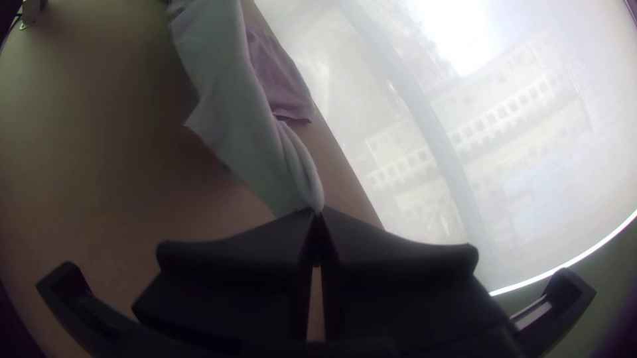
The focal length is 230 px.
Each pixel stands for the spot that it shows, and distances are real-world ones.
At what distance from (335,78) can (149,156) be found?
25.34 inches

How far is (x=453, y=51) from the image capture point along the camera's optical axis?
0.520 metres

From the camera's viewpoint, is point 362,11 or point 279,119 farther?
point 362,11

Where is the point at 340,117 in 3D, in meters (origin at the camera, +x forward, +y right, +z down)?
(0.780, 0.074, -0.122)

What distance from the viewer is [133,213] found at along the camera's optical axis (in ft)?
0.654

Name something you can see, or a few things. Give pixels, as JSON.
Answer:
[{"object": "t-shirt", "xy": [231, 99]}]

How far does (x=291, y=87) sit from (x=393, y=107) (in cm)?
32.9

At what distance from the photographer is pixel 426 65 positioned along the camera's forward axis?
0.578m

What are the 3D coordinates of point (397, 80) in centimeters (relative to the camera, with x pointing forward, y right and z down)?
(64.2, 23.7, -21.8)

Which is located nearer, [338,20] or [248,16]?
[248,16]

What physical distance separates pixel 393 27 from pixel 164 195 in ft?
2.337

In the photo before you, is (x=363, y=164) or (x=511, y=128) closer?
(x=511, y=128)

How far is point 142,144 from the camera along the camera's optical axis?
0.792ft

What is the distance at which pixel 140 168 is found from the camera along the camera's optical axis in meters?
0.228

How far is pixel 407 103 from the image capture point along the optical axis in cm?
64.1

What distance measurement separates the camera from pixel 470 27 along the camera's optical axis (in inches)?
18.38

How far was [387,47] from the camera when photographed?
2.067ft

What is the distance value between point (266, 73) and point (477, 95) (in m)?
0.562
